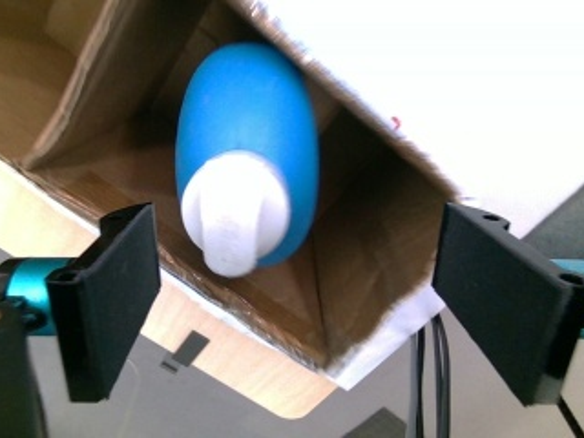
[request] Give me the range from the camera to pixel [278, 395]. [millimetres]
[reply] 422
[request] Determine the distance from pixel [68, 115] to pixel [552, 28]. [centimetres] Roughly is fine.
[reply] 30
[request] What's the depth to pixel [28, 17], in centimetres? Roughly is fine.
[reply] 26
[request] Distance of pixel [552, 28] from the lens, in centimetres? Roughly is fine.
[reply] 28
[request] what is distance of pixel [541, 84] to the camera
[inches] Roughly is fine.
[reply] 11
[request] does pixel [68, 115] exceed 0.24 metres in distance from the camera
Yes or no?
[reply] No.
